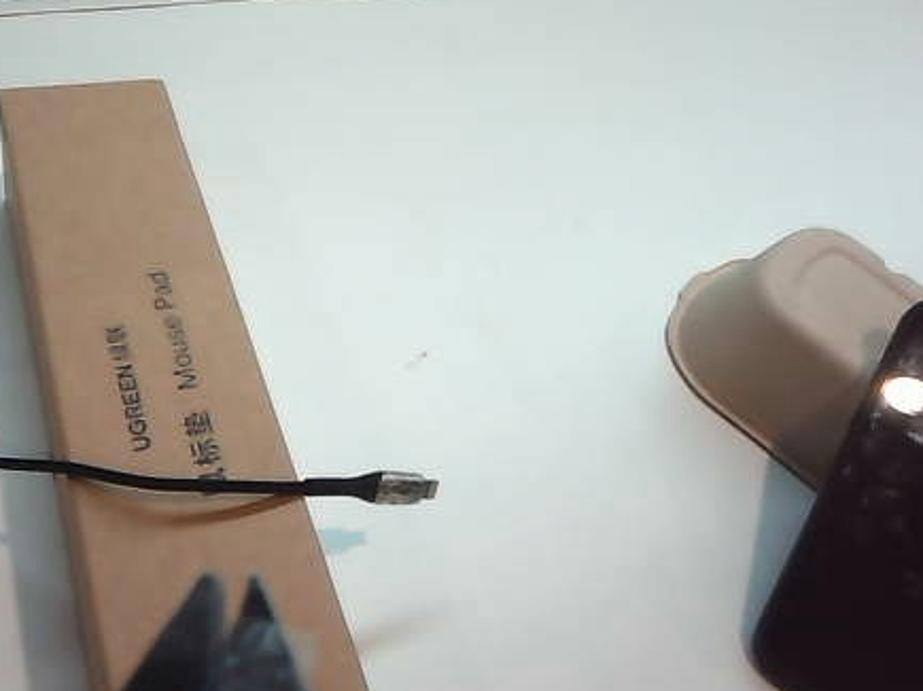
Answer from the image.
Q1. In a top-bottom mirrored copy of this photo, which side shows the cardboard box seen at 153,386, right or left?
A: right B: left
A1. B

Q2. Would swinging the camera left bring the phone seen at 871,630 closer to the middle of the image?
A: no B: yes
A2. A

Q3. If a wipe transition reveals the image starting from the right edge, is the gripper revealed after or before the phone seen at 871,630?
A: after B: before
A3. A

